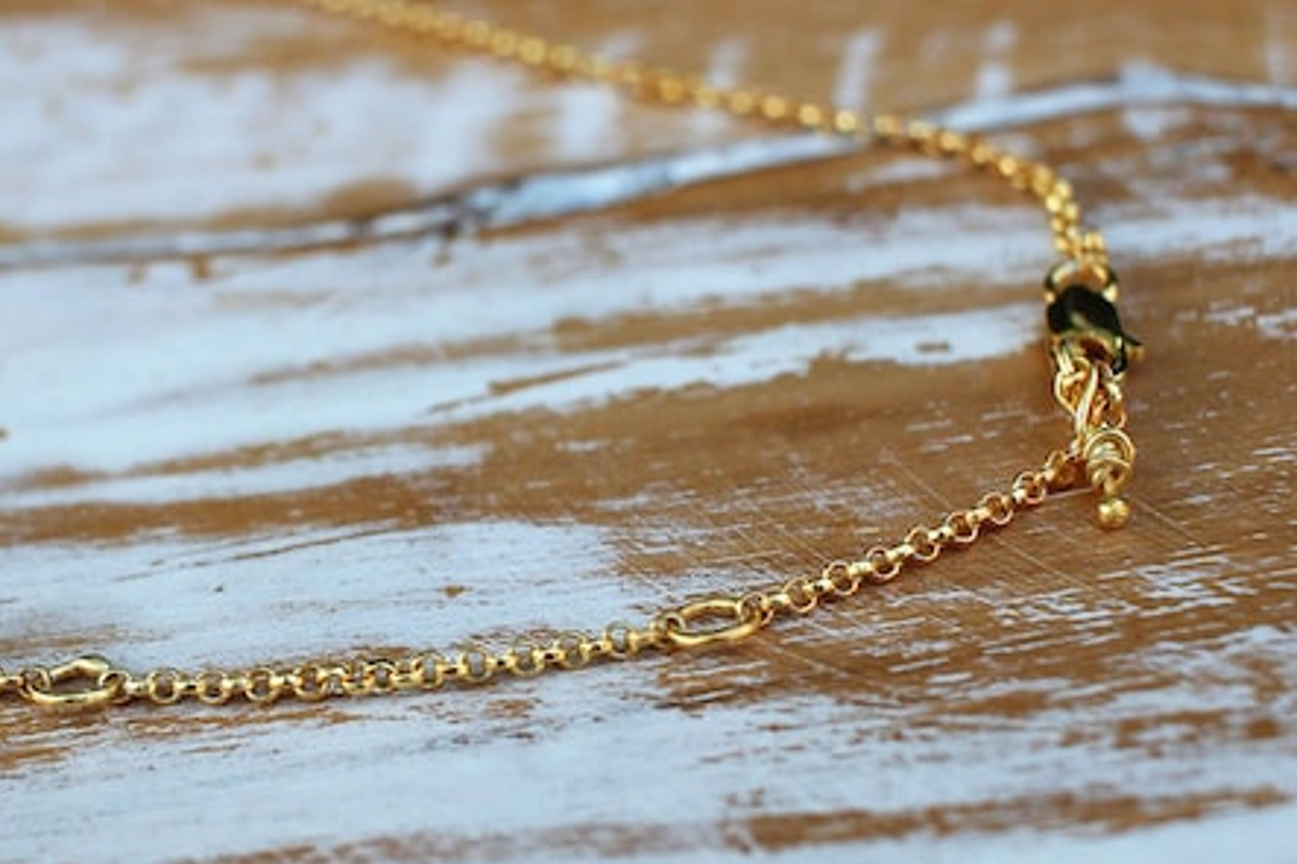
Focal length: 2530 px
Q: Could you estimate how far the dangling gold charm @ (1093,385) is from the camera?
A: 6 in
